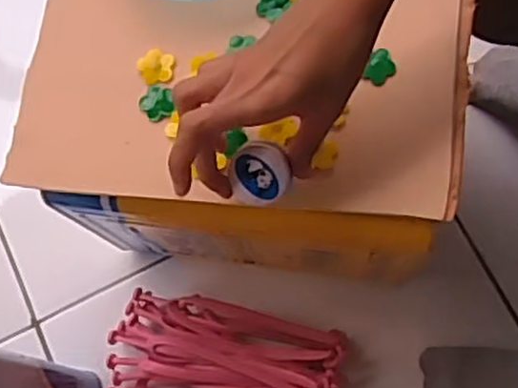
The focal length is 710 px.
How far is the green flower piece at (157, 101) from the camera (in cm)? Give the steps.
Edge pixels: (157, 84), (157, 123)
Real span ≈ 2.5 cm
Apparent span = 123 - 84 = 39 px
Distance from the camera = focal length * real span / apparent span = 710 * 2.5 / 39 = 45.5 cm
